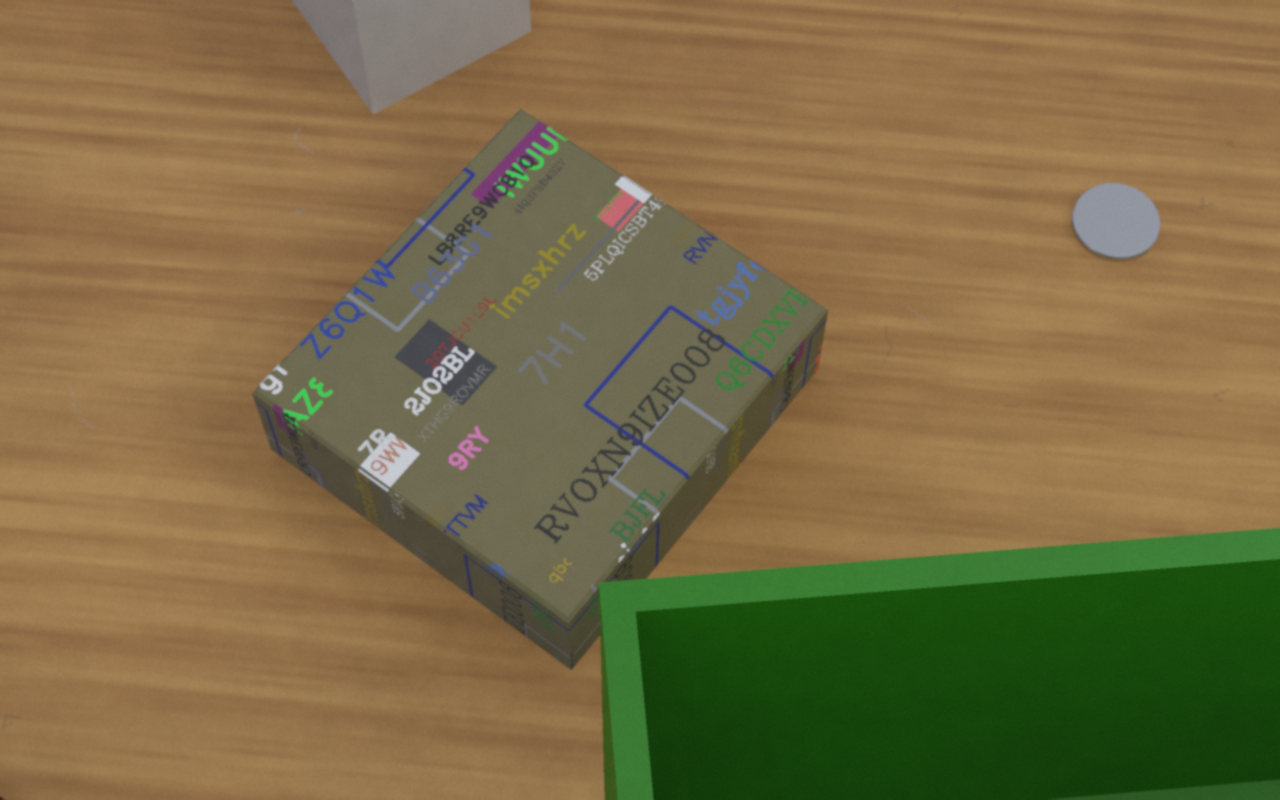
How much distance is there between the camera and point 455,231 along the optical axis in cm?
44.2

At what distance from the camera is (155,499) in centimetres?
44.6

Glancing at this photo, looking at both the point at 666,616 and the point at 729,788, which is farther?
the point at 729,788

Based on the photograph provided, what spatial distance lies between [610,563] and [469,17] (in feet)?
0.448

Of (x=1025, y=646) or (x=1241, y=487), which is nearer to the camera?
(x=1025, y=646)

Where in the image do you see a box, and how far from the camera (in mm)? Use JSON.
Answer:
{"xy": [542, 382], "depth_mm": 427}

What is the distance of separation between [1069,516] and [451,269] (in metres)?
0.134

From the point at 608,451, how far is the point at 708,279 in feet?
0.140

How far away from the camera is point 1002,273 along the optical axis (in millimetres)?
471

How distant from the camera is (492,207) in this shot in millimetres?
445

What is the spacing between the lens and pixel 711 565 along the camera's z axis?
17.34 inches

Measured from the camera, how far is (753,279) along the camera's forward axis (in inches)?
17.25

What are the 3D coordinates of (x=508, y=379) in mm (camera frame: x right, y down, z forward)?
(-26, -4, 428)

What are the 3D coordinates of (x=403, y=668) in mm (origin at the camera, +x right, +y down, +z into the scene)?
(-46, 52, 430)

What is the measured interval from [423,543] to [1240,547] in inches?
6.80

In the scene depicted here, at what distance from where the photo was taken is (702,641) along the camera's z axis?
0.321 m

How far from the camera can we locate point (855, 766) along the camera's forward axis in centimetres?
38.5

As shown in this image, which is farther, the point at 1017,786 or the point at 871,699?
the point at 1017,786
